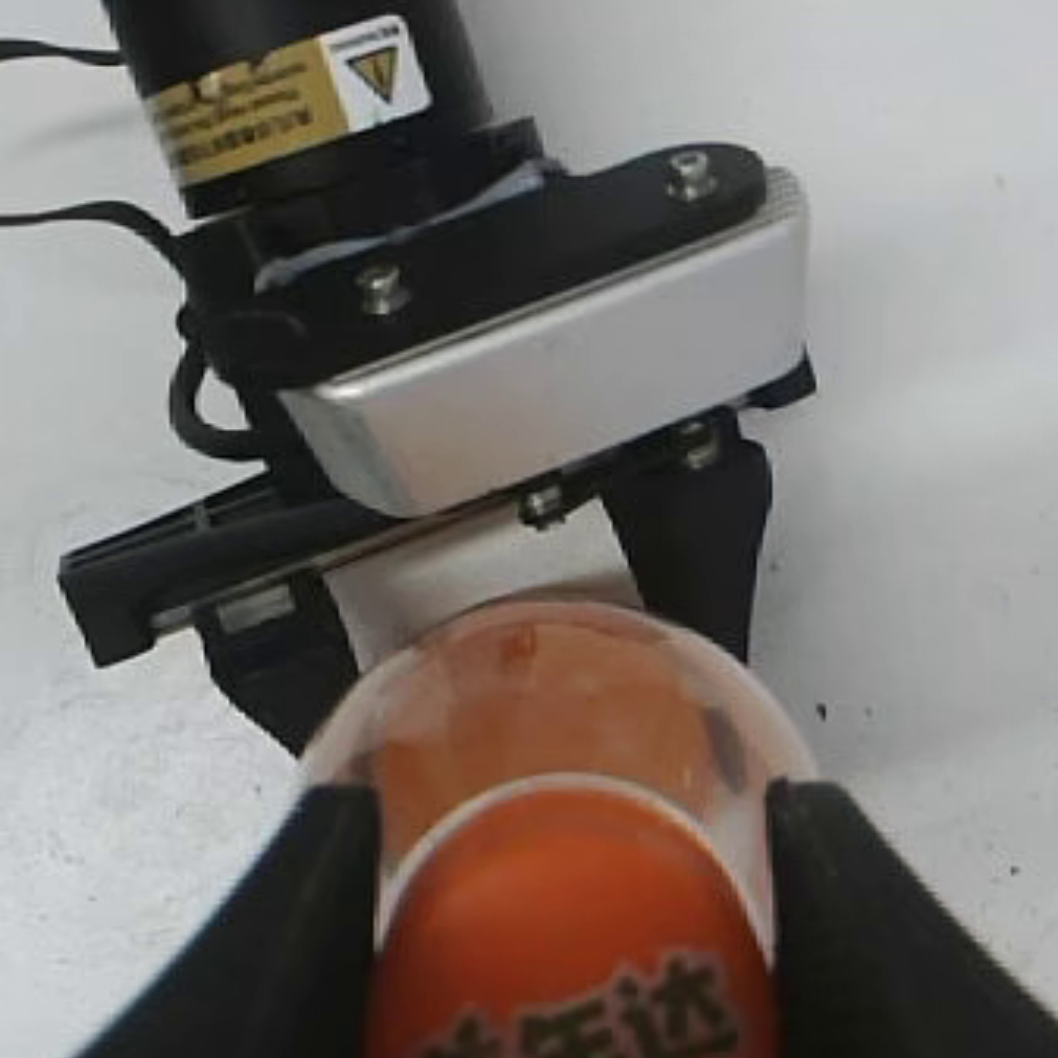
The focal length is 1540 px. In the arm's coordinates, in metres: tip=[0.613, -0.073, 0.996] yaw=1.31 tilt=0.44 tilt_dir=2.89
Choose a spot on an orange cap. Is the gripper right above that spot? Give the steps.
Orange cap: pixel (572, 1053)
Spot straight below the gripper: (579, 913)
Offset right in the picture ~ -0.001 m
Offset up in the picture ~ -0.004 m
Picture right, in the arm's axes = (cos(yaw), sin(yaw)) = (cos(1.31), sin(1.31)) = (0.258, 0.966)
Picture up, in the arm's axes = (-sin(yaw), cos(yaw)) = (-0.966, 0.258)
Move = offset right * picture right + offset up * picture up = -0.001 * (0.258, 0.966) + (-0.004) * (-0.966, 0.258) = (0.004, -0.002) m
Goal = tip + move = (0.613, -0.073) + (0.004, -0.002) = (0.617, -0.075) m
Distance to move = sqrt(0.004**2 + (-0.002)**2) = 0.004 m
Lined up (within 0.02 m)? 0.004 < 0.02, so yes
